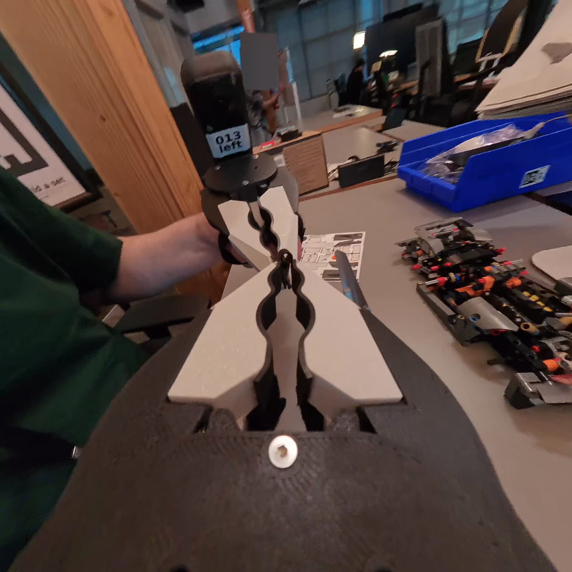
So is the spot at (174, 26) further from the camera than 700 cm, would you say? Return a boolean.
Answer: False
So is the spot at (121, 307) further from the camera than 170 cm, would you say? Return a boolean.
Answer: False
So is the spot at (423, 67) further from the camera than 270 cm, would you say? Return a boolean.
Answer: False
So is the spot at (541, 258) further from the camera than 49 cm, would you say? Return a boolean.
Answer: False
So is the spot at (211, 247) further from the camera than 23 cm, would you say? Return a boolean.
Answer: True
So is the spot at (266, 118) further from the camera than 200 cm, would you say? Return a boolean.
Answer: True
